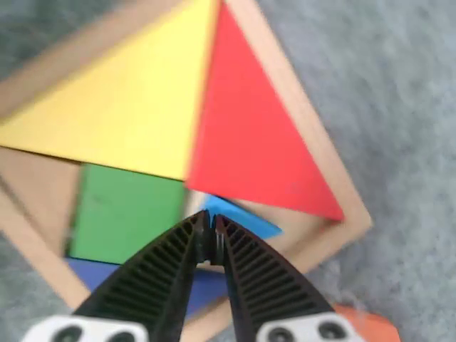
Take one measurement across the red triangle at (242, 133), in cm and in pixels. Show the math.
Real span: about 4.2 cm
Opposite edges: (192, 161), (285, 110)
Apparent span = sqrt((285 - 192)^2 + (161 - 110)^2) = 106 px
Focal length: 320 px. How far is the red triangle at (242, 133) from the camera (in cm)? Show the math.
Depth = focal length * real span / apparent span = 320 * 4.2 / 106 = 12.7 cm
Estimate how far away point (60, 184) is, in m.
0.12
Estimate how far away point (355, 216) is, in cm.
13.9
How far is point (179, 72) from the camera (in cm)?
11.7
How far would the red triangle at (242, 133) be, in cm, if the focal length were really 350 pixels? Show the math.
Depth = focal length * real span / apparent span = 350 * 4.2 / 106 = 13.9 cm
